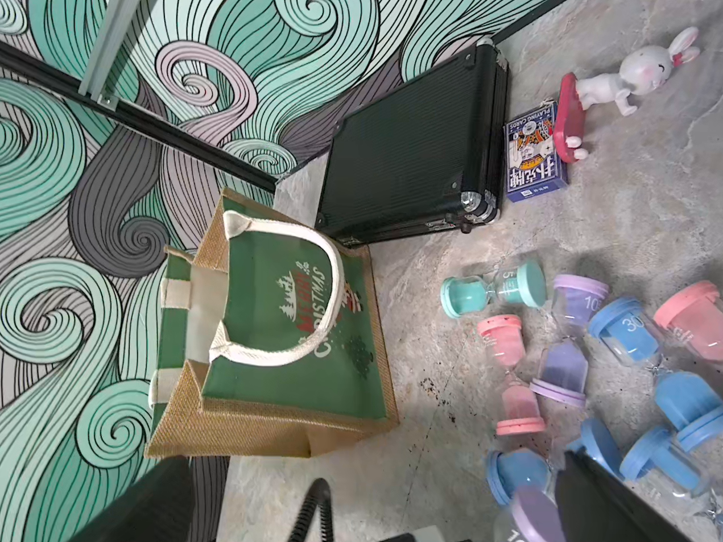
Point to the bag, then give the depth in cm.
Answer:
(282, 334), 40.7 cm

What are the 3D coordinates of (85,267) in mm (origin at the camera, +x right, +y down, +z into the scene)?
(-492, -8, 684)

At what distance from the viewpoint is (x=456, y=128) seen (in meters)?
0.447

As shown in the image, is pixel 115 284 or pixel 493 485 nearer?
pixel 493 485

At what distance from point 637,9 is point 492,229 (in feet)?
0.838

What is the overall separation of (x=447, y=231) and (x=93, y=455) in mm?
678

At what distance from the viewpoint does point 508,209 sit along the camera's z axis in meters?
0.443

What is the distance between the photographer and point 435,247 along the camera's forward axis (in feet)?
1.653

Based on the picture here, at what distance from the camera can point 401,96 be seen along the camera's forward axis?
538 millimetres

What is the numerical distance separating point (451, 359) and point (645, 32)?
0.374m

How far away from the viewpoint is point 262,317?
0.397m

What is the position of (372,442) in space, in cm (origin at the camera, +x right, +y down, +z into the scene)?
(1.5, 20.3, 49.7)

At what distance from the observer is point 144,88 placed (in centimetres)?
73.1

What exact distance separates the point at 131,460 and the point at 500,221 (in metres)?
0.726

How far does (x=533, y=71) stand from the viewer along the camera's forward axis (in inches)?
18.27

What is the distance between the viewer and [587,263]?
36.6 cm

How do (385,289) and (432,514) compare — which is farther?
(385,289)

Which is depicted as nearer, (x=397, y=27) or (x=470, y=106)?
(x=470, y=106)
